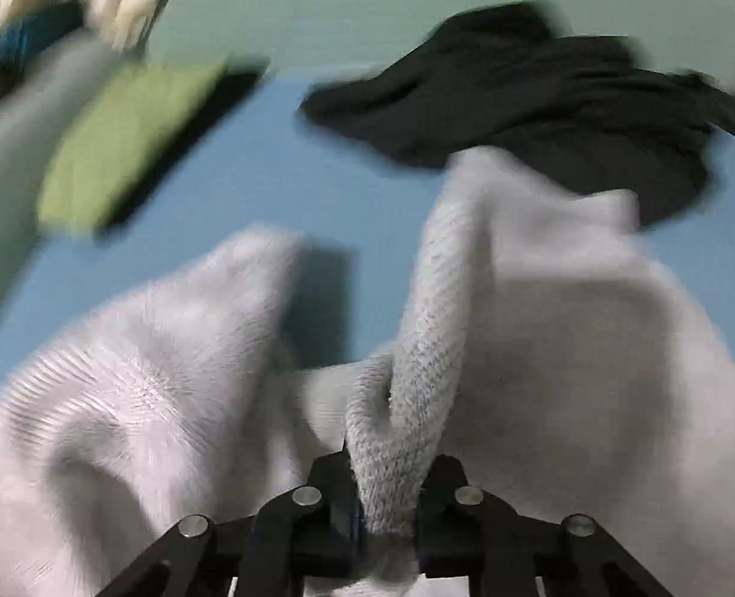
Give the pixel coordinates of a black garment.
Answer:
(547,96)

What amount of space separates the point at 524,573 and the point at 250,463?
12.5 cm

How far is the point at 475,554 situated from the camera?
0.056 metres

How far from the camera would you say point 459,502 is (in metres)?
0.070

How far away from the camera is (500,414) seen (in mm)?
135

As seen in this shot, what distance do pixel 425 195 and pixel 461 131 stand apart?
0.059 meters

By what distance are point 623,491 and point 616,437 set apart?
2.5 centimetres

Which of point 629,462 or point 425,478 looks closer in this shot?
point 425,478

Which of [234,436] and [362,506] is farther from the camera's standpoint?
[234,436]

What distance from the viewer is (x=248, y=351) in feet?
0.514

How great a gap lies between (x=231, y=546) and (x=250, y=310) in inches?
4.67

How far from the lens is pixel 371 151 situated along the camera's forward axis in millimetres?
265

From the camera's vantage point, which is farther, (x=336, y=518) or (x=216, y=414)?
(x=216, y=414)

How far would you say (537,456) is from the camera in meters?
0.126

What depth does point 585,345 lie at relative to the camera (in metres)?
0.144

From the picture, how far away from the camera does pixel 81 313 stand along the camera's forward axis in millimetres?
238

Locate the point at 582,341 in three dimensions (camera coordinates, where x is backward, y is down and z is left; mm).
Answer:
(-145, 18, -96)

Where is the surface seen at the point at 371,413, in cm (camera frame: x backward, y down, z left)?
(-8.7, 2.8, -0.1)
